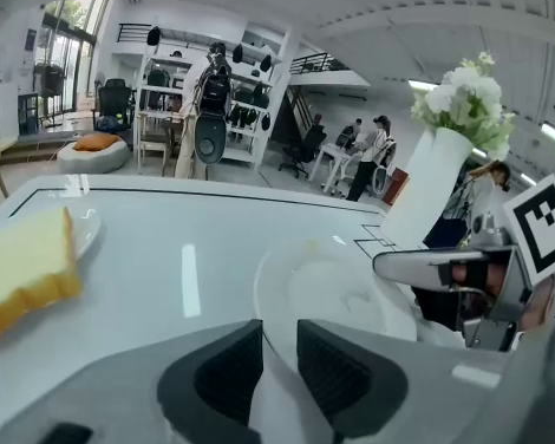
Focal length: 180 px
Let me know the depth of pixel [365, 141].
8.7 feet.
What distance is pixel [129, 141] from the camera at?
6.7 feet.
distance pixel [213, 312] and pixel [250, 228]
0.4 feet.
Give me the range from the camera to pixel [213, 312].
0.4 feet.
Can you tell me which is farther away, pixel [250, 228] or pixel [230, 178]?
Pixel [230, 178].
Pixel [344, 204] is how far from the camera?
1.3 feet.
Need depth of pixel [142, 154] from the camera.
6.5 feet.
